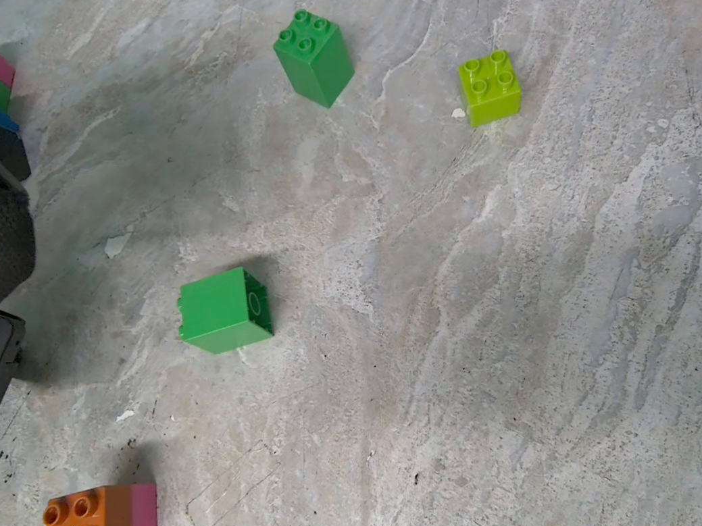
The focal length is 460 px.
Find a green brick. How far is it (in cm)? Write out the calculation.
Pixel: (309, 47)
Edges: (292, 87), (337, 25)
Span in the image = √((337 - 292)² + (87 - 25)²) = 77 px
Actual span ≈ 4.9 cm
Distance from the camera = focal length × actual span / span in the image = 460 × 4.9 / 77 = 29.3 cm
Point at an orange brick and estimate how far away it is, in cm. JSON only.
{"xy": [88, 520], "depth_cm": 22.2}
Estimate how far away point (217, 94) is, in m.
0.344
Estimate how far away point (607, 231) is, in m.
0.264
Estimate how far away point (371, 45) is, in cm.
33.4
